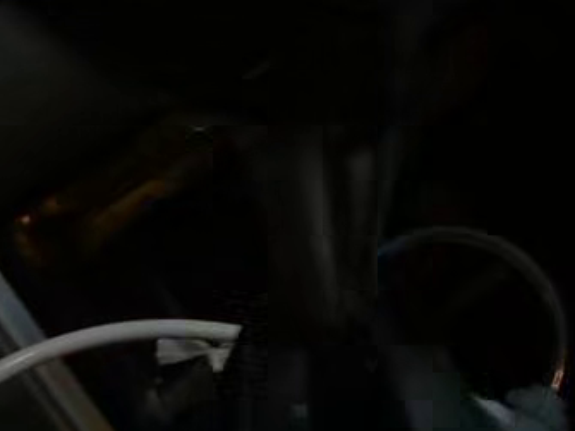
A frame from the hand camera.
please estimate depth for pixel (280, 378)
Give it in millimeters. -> Its depth is about 78 mm.
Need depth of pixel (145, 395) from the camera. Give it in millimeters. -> I'd say 521 mm.
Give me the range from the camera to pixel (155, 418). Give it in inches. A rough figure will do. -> About 20 in from the camera.
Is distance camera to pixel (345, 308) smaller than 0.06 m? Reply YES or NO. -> NO
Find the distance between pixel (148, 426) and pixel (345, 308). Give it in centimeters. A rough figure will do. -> The distance is about 46 cm.
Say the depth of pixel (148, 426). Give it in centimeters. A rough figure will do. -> Its depth is about 50 cm.
